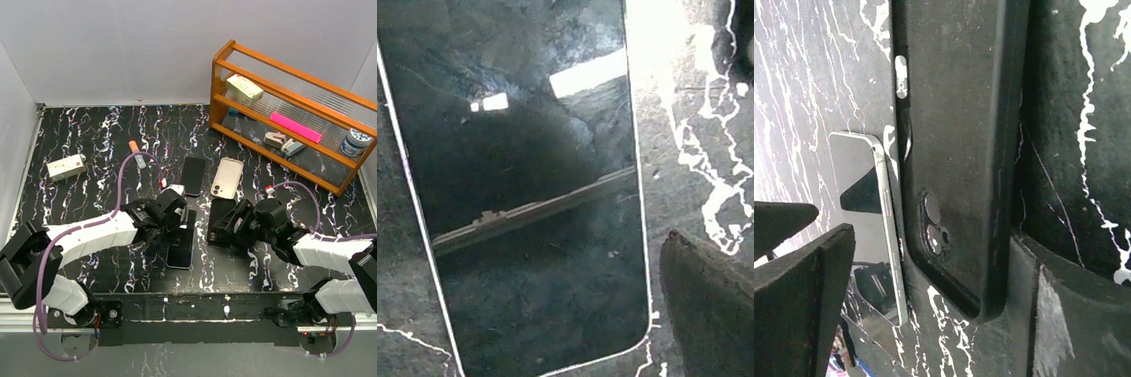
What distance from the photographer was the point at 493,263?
185 millimetres

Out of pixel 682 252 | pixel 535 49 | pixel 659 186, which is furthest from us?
pixel 659 186

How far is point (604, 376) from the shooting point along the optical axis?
0.222m

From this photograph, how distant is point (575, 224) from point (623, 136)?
3.4cm

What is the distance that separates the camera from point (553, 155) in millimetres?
175

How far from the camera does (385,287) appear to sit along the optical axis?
6.96 inches

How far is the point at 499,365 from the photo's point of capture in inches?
8.03

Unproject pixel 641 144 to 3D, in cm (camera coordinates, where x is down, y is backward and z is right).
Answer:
(-1.5, -18.3, 2.4)

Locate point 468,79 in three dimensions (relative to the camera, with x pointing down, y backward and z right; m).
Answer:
(-0.032, -0.157, -0.029)

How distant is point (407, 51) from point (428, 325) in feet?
0.311

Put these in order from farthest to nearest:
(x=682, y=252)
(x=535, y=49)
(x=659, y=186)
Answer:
(x=659, y=186)
(x=535, y=49)
(x=682, y=252)

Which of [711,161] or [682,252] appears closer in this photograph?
[682,252]

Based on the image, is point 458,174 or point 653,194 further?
point 653,194

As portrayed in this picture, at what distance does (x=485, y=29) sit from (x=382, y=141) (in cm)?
4.4

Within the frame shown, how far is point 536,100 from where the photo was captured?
0.543 feet

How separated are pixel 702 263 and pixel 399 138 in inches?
3.45

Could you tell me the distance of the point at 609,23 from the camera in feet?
0.536

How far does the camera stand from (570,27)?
0.160 meters

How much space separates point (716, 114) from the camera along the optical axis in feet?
0.615

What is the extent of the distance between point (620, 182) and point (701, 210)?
0.114ft

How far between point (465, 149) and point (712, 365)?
0.091m

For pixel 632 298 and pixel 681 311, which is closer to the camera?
pixel 681 311

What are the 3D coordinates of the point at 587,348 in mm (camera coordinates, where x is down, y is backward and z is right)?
(61, -212, 8)
